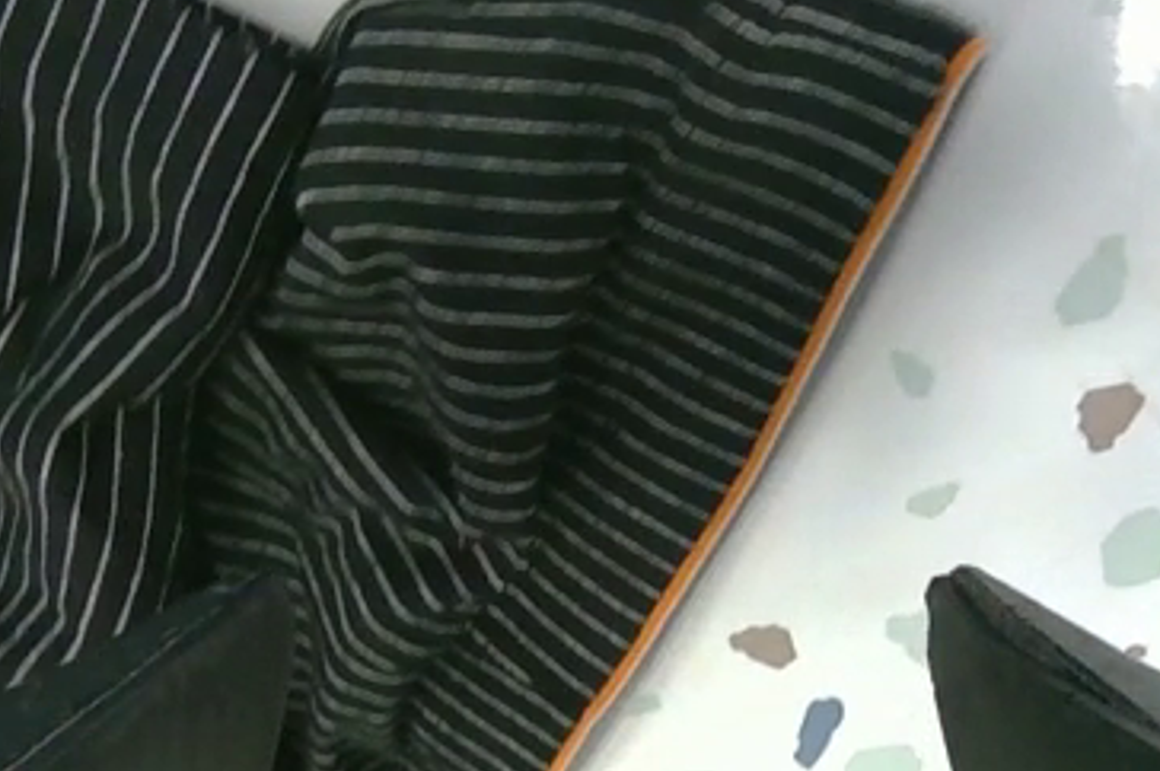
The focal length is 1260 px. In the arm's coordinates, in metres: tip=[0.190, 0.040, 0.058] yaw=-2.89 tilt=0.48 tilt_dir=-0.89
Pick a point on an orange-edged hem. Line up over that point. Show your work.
Orange-edged hem: at (960, 68)
Where the gripper would land: (664, 452)
Gap right in the picture ≈ 0.036 m
Gap up in the picture ≈ 0.057 m
Picture right, in the arm's axes = (cos(yaw), sin(yaw)) = (cos(-2.89), sin(-2.89)) = (-0.969, -0.249)
Picture up, in the arm's axes = (-sin(yaw), cos(yaw)) = (0.249, -0.969)
Move = gap right × picture right + gap up × picture up = 0.036 × (-0.969, -0.249) + 0.057 × (0.249, -0.969) = (-0.021, -0.064) m
Goal = tip + move = (0.190, 0.040) + (-0.021, -0.064) = (0.169, -0.024) m
Length of the move = √((-0.021)² + (-0.064)²) = 0.067 m
Lined up to begin with (within 0.02 m)? 0.067 ≥ 0.02, so no
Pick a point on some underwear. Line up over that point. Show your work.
Underwear: at (119, 301)
Where the gripper would land: (664, 452)
Gap right in the picture ≈ -0.071 m
Gap up in the picture ≈ 0.025 m
Picture right, in the arm's axes = (cos(yaw), sin(yaw)) = (cos(-2.89), sin(-2.89)) = (-0.969, -0.249)
Picture up, in the arm's axes = (-sin(yaw), cos(yaw)) = (0.249, -0.969)
Move = gap right × picture right + gap up × picture up = -0.071 × (-0.969, -0.249) + 0.025 × (0.249, -0.969) = (0.075, -0.007) m
Goal = tip + move = (0.190, 0.040) + (0.075, -0.007) = (0.265, 0.033) m
Length of the move = √(0.075² + (-0.007)²) = 0.075 m
Lined up to begin with (within 0.02 m)? 0.075 ≥ 0.02, so no
